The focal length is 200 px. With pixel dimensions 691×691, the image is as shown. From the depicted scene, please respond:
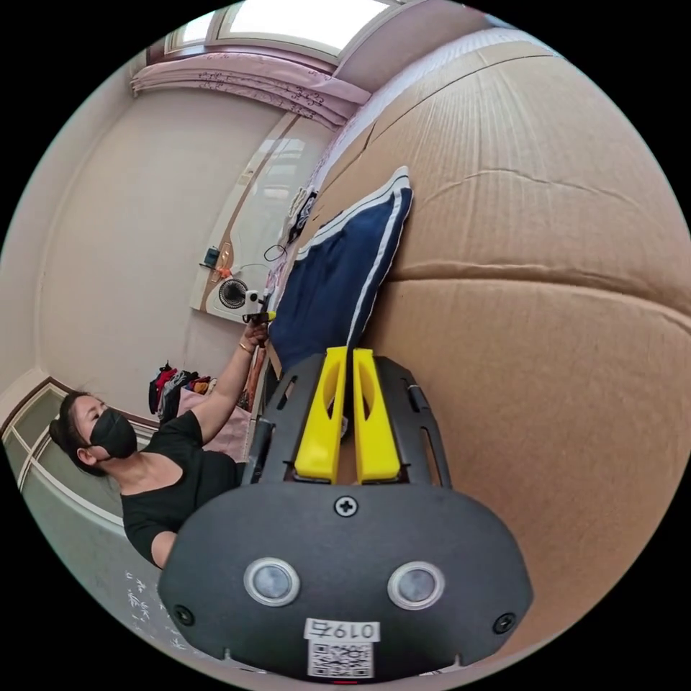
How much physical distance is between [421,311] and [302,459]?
5.62 inches

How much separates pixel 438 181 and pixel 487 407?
234 mm

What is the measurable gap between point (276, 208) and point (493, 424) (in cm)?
191.7

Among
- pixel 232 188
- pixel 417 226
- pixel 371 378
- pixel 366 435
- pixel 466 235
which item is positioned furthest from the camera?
pixel 232 188

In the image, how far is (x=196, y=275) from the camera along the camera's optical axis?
4.573ft

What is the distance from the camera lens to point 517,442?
0.077 m

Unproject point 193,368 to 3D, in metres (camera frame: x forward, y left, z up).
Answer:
(1.568, 1.443, -0.180)

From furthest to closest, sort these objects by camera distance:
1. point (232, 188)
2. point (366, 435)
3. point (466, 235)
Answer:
1. point (232, 188)
2. point (466, 235)
3. point (366, 435)

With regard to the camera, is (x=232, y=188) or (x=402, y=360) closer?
(x=402, y=360)

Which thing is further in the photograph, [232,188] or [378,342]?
[232,188]

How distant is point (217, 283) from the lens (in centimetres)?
139.8

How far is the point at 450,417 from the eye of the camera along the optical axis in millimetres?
117

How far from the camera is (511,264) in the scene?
0.096 metres

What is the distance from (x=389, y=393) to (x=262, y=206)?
1912mm

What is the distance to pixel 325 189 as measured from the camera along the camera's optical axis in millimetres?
795

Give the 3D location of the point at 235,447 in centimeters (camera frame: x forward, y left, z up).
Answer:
(136.5, 90.0, -78.2)

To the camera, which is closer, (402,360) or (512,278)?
(512,278)

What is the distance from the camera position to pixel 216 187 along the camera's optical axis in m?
1.224

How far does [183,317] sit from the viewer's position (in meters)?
1.440

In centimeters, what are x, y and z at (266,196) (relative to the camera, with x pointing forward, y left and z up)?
(135.5, 68.6, 129.9)

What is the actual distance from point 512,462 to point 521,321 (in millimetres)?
77

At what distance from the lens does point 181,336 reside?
57.90 inches
